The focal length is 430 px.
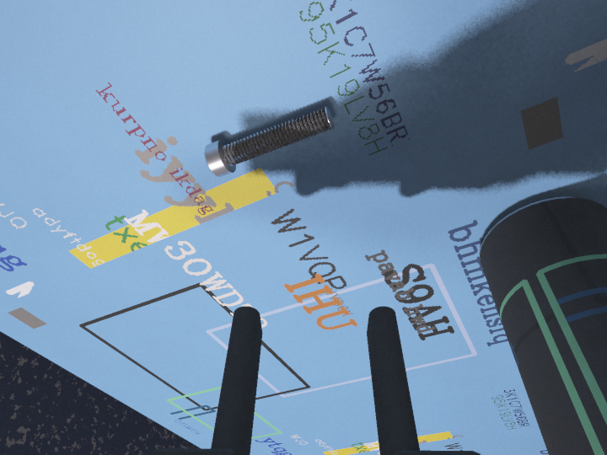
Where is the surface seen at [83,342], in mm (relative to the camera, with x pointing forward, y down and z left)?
(257, 68, 130)

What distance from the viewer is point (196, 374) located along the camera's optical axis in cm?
27.8

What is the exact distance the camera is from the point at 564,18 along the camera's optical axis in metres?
0.127

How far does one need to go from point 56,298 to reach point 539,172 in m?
0.235

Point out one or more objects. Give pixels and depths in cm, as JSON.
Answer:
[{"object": "bolt", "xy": [265, 141], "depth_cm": 14.8}]

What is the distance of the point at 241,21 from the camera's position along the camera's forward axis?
0.428ft

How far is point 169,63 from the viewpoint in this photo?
0.140 meters

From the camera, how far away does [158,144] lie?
0.528 feet

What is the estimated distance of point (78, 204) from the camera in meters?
0.182

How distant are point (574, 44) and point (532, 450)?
329mm

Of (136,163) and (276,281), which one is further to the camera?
(276,281)

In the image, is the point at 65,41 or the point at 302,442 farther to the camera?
the point at 302,442

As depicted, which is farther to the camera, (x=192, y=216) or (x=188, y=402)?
(x=188, y=402)

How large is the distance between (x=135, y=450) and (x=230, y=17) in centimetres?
70.8

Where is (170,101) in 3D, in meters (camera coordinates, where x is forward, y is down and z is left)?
(0.149, -0.043, 0.045)

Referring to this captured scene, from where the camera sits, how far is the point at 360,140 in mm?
157

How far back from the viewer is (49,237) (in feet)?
0.645

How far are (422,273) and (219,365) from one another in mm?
141
